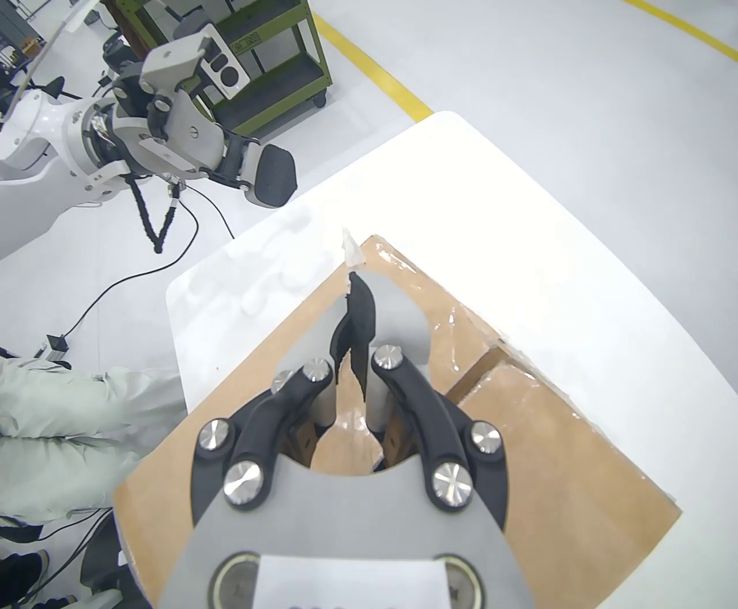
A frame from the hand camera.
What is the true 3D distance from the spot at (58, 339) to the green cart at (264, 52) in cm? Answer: 178.2 cm.
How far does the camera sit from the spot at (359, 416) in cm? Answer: 17.5 cm.
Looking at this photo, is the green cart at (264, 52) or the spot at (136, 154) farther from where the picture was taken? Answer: The green cart at (264, 52).
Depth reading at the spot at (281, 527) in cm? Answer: 5.2 cm.
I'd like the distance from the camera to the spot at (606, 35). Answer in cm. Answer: 126.9 cm.
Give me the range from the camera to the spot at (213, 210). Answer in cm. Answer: 139.2 cm.
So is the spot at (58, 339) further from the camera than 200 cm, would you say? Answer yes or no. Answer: No.
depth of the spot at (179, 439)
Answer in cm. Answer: 20.9 cm.
